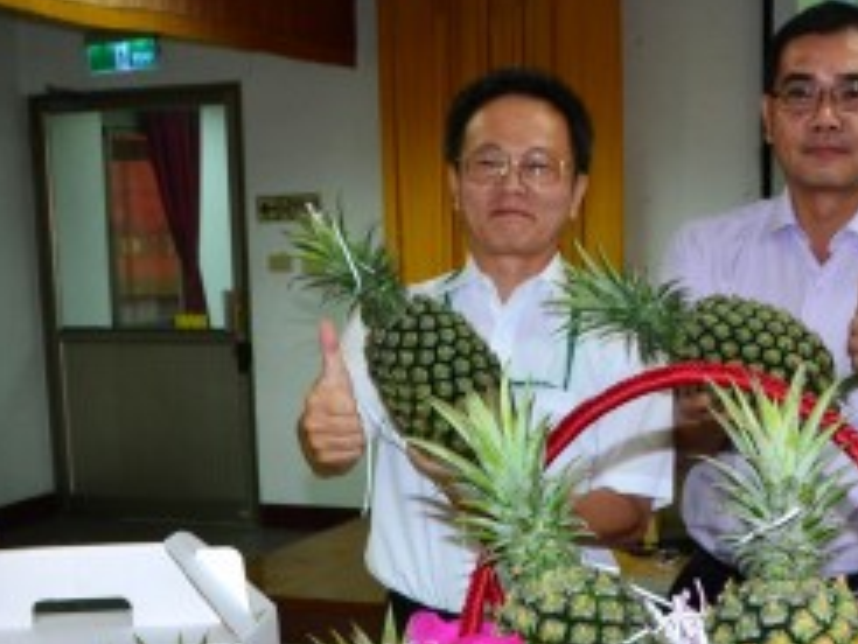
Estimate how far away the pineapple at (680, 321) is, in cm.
201.4
